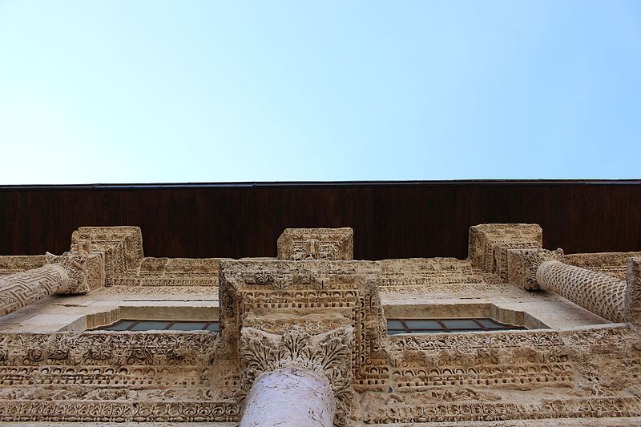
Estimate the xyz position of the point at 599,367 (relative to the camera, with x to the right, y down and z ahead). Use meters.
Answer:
(2.72, 1.50, 3.68)

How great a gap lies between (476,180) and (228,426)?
6035 mm

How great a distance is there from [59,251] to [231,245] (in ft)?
11.4

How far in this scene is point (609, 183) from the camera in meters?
7.09

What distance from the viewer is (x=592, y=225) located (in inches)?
295

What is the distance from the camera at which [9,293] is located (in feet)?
15.4

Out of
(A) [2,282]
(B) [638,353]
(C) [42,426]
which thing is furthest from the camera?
(A) [2,282]

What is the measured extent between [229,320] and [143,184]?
4526 millimetres

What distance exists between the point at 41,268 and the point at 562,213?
918 cm

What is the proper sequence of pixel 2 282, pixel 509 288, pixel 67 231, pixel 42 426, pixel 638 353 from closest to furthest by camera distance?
1. pixel 42 426
2. pixel 638 353
3. pixel 2 282
4. pixel 509 288
5. pixel 67 231

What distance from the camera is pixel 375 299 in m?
3.75

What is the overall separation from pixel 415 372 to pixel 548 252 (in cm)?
394

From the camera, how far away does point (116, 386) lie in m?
3.51

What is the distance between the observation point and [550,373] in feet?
11.9

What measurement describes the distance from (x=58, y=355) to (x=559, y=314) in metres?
5.95

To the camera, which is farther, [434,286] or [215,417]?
[434,286]

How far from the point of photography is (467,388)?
3418 millimetres

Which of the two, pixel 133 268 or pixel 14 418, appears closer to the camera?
pixel 14 418

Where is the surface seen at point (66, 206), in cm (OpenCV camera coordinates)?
(-486, -14, 723)

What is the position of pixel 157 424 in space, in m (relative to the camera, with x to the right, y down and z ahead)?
(-1.34, 1.73, 3.09)

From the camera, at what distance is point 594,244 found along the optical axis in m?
7.62

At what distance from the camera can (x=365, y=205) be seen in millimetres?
7363

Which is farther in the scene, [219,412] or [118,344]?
[118,344]
